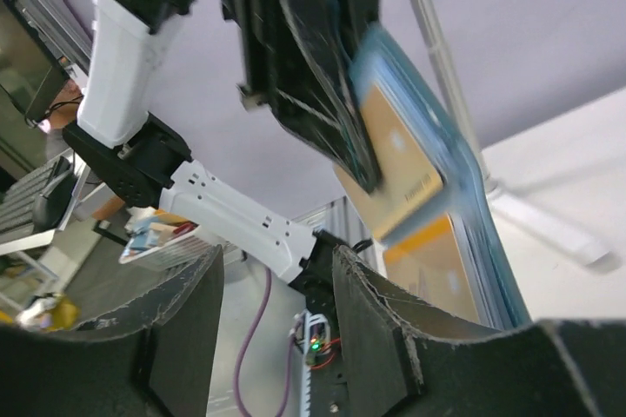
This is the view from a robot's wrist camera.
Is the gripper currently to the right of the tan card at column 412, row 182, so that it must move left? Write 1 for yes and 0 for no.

0

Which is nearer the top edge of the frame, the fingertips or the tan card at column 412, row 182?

the tan card at column 412, row 182

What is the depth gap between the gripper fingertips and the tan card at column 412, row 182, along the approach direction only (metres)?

~0.035 m

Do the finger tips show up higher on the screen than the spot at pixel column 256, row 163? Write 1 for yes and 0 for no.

0

